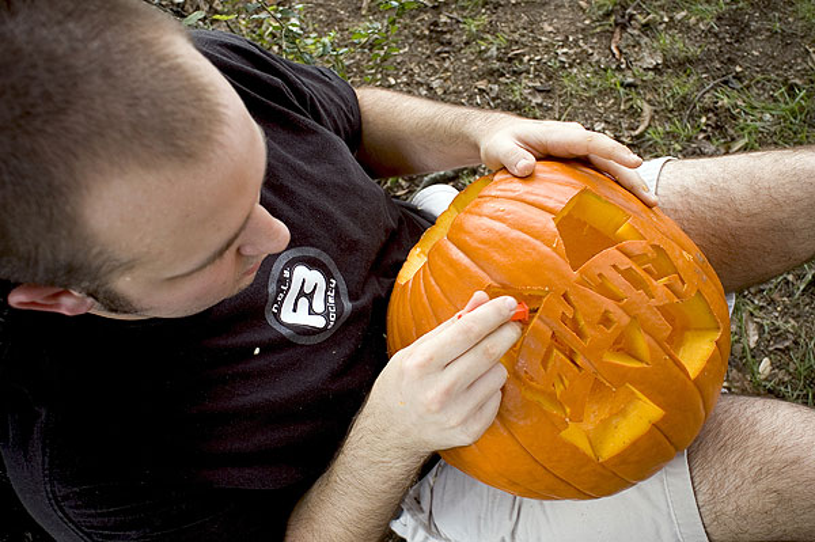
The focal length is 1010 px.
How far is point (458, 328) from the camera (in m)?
0.782
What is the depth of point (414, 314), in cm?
90.5
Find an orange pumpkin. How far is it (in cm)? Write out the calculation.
Pixel: (577, 329)
Endpoints: (491, 177), (654, 470)
Size in pixels = sqrt((654 - 491)**2 + (470 - 177)**2) = 335 px
Real size ~ 28.0 cm
Depth = focal length * real size / size in pixels = 1010 * 28.0 / 335 = 84.4 cm
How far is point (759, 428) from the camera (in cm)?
91.0
